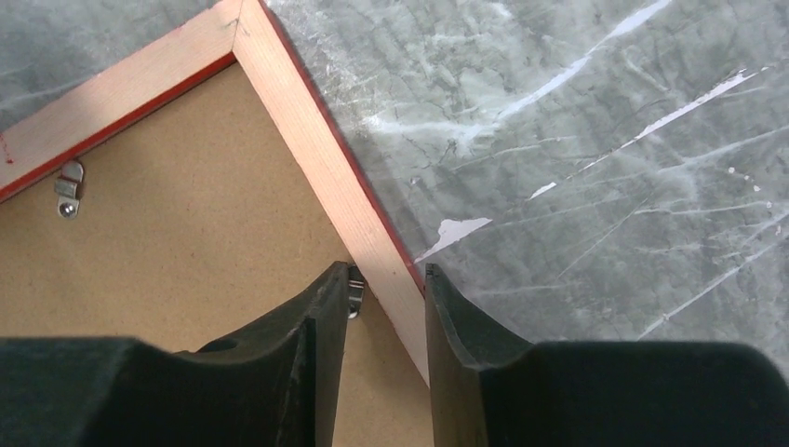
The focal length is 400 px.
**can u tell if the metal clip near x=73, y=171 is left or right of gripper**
Left.

